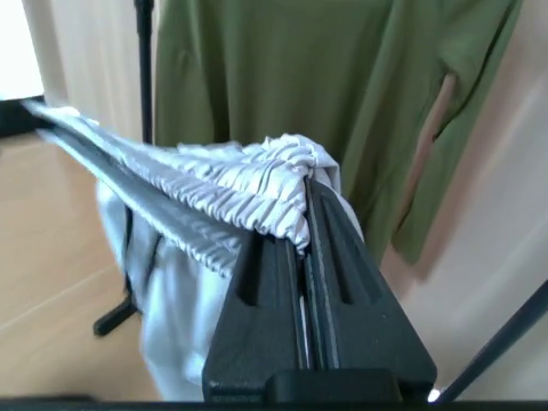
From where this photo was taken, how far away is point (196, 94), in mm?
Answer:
459 millimeters
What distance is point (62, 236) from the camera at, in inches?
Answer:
42.0 inches
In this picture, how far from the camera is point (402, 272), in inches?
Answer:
31.0 inches
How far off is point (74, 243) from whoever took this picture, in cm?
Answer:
105.1 centimeters
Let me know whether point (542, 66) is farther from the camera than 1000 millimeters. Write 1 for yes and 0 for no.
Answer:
0
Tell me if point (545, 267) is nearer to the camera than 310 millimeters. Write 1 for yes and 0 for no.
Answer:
0
